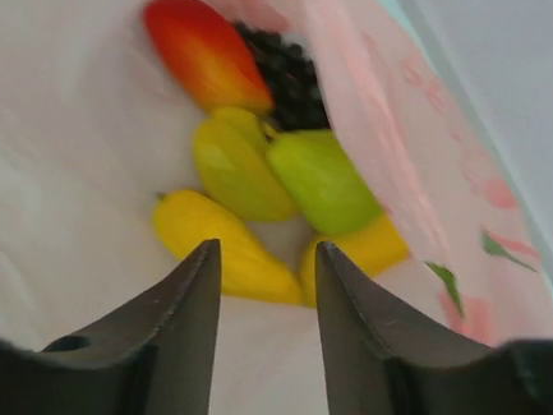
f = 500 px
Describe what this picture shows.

Two dark gripper fingers point toward a group of colourful fruit-shaped objects lying inside a pale bag with a pink and green print.

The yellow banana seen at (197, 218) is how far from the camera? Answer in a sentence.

The distance from the camera to the yellow banana seen at (197, 218) is 34.2 cm.

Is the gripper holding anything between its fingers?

No, nothing is clearly held

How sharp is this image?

Blurry and soft

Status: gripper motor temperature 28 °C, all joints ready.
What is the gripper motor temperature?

28 °C

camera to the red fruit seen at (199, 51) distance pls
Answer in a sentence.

The distance from the camera to the red fruit seen at (199, 51) is 35.9 cm.

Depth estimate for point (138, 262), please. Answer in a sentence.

Point (138, 262) is at a depth of 36.0 cm.

